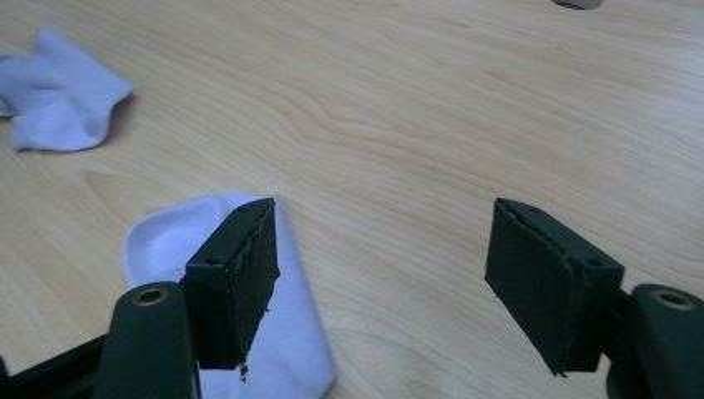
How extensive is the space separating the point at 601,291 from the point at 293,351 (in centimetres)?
12.4

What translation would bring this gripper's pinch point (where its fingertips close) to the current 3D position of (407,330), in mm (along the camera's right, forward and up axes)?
(16, 50, -52)

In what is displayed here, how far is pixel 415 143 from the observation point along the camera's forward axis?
0.754 ft

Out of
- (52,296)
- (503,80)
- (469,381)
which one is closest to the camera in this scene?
(469,381)

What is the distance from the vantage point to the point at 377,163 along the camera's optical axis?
0.723 ft

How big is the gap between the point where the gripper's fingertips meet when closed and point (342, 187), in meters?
0.100

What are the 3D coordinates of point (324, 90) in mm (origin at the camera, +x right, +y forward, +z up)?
(-19, 262, 79)

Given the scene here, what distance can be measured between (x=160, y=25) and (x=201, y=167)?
18.6cm

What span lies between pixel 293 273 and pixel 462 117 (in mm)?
153

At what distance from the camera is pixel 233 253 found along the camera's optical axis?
0.072m

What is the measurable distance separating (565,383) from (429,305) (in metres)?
0.062

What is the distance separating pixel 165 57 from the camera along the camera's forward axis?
0.291m

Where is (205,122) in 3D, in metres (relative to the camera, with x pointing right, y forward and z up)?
(-0.100, 0.245, 0.052)

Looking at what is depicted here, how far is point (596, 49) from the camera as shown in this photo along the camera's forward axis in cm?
28.8

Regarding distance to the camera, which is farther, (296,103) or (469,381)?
(296,103)

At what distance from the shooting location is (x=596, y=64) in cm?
27.6

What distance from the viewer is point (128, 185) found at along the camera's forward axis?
214 mm

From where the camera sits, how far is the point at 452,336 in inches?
6.30

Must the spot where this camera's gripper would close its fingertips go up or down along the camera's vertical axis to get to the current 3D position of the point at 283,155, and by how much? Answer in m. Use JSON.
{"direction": "up", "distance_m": 0.034}

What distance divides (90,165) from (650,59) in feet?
1.341

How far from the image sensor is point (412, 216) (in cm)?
19.8

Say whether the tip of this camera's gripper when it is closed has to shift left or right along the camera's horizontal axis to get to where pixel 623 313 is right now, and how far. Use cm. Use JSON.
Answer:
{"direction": "right", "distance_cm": 4.1}

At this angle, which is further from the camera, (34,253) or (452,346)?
(34,253)

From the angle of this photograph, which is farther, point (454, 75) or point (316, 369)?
point (454, 75)

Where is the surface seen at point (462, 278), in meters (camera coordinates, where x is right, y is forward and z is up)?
(0.054, 0.176, -0.039)

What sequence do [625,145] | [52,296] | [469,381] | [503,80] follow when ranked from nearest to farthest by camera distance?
[469,381] < [52,296] < [625,145] < [503,80]

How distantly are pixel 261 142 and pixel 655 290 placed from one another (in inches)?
8.26
